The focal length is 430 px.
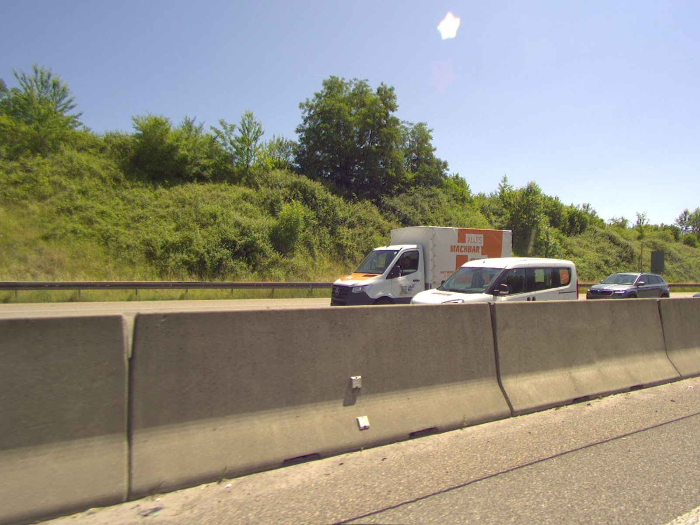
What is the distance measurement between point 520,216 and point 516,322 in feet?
126

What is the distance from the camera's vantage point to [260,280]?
817 inches

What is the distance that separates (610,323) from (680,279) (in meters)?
50.6

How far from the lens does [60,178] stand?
2679 centimetres

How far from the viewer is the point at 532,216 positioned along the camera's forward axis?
3895cm

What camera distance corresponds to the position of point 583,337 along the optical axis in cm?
541

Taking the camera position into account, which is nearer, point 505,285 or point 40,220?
point 505,285

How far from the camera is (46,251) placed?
20998mm

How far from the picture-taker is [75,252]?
21.7m

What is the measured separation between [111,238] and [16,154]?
395 inches

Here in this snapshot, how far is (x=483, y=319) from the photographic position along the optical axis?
4637mm

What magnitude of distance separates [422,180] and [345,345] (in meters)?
41.1

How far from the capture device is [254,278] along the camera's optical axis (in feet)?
78.5

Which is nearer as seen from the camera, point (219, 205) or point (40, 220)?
point (40, 220)

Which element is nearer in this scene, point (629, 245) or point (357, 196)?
point (357, 196)

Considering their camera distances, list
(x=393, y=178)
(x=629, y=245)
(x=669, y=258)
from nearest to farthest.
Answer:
(x=393, y=178)
(x=629, y=245)
(x=669, y=258)

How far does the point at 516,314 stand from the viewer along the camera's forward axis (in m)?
4.89

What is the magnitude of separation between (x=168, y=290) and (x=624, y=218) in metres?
57.4

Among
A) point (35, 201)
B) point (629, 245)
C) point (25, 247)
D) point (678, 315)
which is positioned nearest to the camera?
point (678, 315)

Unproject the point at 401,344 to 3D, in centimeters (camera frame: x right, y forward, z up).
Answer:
(50, 411, -76)

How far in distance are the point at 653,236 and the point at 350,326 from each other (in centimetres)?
6113

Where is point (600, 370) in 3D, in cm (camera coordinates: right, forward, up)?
(323, 540, -134)

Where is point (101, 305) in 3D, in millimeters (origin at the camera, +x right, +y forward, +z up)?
(-8248, 14630, -1361)
